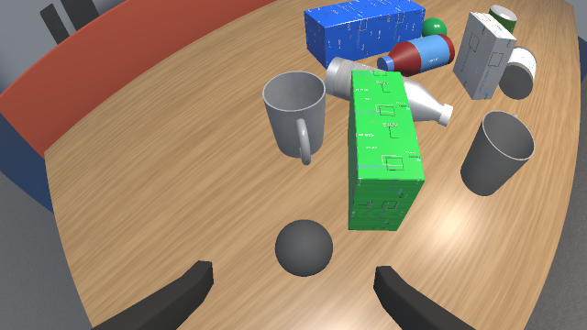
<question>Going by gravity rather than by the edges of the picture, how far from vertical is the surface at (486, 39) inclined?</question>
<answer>0°</answer>
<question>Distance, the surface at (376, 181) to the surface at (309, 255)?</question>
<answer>3.4 inches</answer>
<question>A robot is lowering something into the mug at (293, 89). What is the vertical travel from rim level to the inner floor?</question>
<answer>3.2 inches</answer>
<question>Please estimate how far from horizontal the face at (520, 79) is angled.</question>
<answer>90°</answer>
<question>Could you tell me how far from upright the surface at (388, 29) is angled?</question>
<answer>0°</answer>
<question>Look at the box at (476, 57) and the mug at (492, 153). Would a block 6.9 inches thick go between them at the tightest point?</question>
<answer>nope</answer>
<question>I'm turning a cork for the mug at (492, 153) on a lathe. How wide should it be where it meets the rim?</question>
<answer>2.7 inches</answer>
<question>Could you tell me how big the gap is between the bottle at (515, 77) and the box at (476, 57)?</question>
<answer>1.0 inches</answer>
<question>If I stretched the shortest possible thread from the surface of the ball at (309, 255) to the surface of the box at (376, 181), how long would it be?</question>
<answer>1.0 inches</answer>
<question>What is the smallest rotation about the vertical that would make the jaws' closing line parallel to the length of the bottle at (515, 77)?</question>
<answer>49°</answer>
